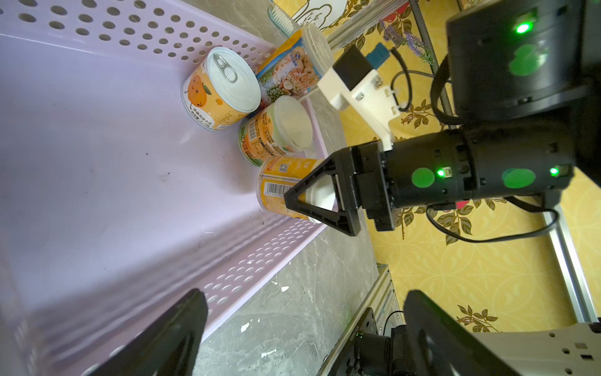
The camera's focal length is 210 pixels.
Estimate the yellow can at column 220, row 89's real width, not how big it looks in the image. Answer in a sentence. It measures about 9.4 cm.
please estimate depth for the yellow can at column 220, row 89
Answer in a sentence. It's about 23.3 cm away.
